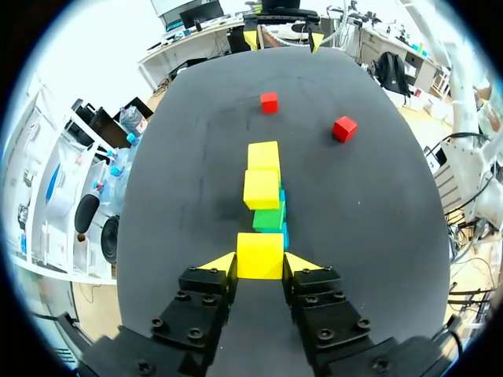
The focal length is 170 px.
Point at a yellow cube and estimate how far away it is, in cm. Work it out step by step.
Pixel: (259, 254)
Endpoints: (236, 255), (283, 256)
Size in pixels = √((283 - 236)² + (256 - 255)²) = 47 px
True size ≈ 3.0 cm
Distance = focal length × true size / size in pixels = 170 × 3.0 / 47 = 10.9 cm
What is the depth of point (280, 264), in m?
0.099
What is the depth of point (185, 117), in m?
0.346
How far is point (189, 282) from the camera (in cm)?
7.3
